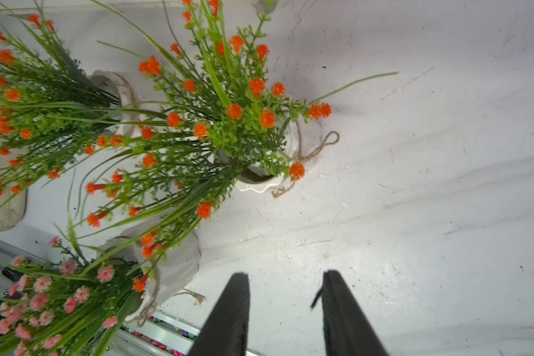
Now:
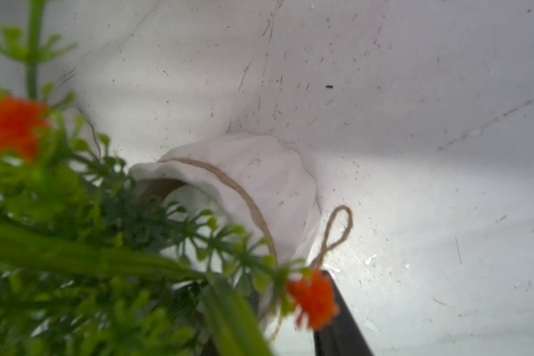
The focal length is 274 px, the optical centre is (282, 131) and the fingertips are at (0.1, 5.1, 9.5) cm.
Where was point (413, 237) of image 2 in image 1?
[368, 149]
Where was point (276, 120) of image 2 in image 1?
[294, 86]
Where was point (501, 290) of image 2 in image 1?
[413, 175]
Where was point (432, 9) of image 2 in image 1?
[377, 26]
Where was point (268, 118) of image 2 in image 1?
[290, 85]
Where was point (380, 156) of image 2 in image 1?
[351, 104]
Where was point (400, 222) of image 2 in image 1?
[361, 141]
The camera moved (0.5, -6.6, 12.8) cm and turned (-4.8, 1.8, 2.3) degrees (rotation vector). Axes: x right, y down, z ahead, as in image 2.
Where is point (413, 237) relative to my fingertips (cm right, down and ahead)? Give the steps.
Same point in image 1: (368, 149)
Lens distortion: small
Corrected for the turn = (368, 149) rotated by (4.8, -1.8, -2.3) degrees = (359, 123)
Disparity in y = 123 - 237 = -114 px
Pixels from centre = 123 - 131 = -8 px
Depth = (focal length * move down - pixels from centre * move ahead) / disparity = (274 * (-6.6) - (-8) * 12.8) / (-114) = (-1808.4 - (-102.4)) / (-114) = -1706 / (-114) = 15.0 cm
Right of the camera ≈ 7.2 cm
Down from the camera ≈ 5.4 cm
Offset = (right, down, depth) - fingertips = (7.2, 5.4, 15.0) - (0.1, 5.1, 9.5) = (7.1, 0.3, 5.5) cm
If I closed now, would that point be between the fingertips? no
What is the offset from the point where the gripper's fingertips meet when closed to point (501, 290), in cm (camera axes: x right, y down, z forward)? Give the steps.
Same point in image 1: (413, 175)
Lens distortion: small
Corrected for the turn = (413, 175) rotated by (4.8, -1.8, -2.3) degrees = (403, 146)
Disparity in y = 146 - 290 = -144 px
Pixels from centre = 146 - 131 = 15 px
Depth = (focal length * move down - pixels from centre * move ahead) / disparity = (274 * (-6.6) - 15 * 12.8) / (-144) = (-1808.4 - 192) / (-144) = -2000.4 / (-144) = 13.9 cm
Right of the camera ≈ 11.1 cm
Down from the camera ≈ 7.6 cm
Offset = (right, down, depth) - fingertips = (11.1, 7.6, 13.9) - (0.1, 5.1, 9.5) = (11.0, 2.5, 4.4) cm
If I closed now, would that point be between the fingertips? no
